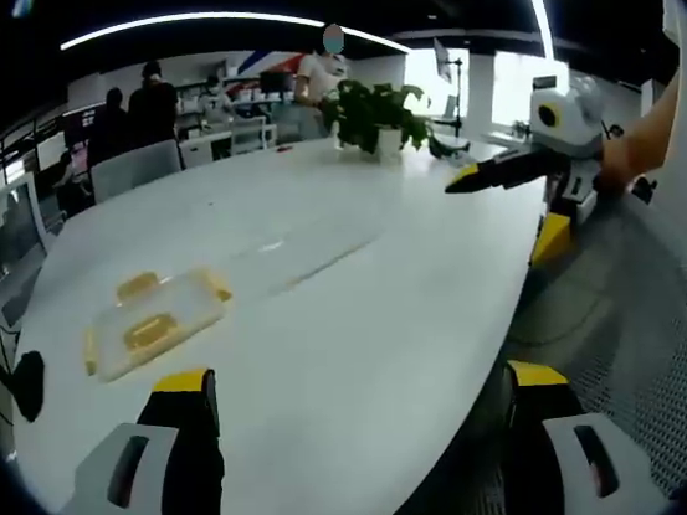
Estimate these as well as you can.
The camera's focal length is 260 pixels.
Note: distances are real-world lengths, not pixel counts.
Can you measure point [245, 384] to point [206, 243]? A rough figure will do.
269 millimetres

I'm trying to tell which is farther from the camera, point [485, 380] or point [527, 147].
point [527, 147]

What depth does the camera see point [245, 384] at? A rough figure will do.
185 millimetres

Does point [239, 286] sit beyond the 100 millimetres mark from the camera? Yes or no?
yes

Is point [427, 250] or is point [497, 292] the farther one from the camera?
point [427, 250]

